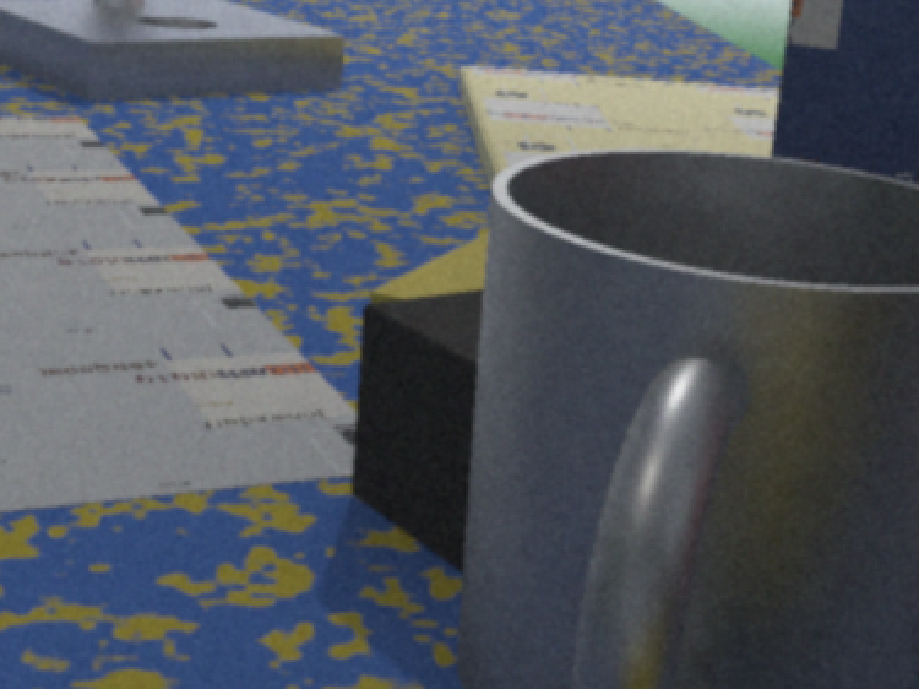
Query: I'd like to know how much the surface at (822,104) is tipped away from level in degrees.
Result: 90 deg.
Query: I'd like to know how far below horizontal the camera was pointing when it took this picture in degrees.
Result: 19 deg.
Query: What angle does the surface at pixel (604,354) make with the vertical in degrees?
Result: 0 deg.
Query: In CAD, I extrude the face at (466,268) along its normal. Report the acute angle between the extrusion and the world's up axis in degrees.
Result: 0 deg.
